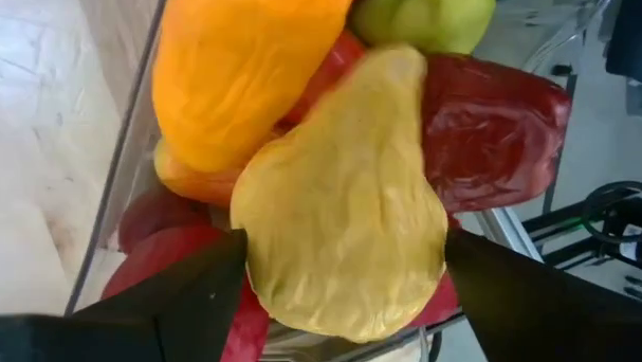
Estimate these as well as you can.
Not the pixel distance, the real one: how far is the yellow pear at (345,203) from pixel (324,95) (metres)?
Just about 0.042 metres.
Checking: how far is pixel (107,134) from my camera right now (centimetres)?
The camera is 18.7 centimetres from pixel (107,134).
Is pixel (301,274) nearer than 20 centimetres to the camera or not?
yep
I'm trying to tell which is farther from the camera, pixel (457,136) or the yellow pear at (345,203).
Pixel (457,136) is farther.
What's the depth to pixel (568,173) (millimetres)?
1794 millimetres or so.
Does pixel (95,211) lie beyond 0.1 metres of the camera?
yep
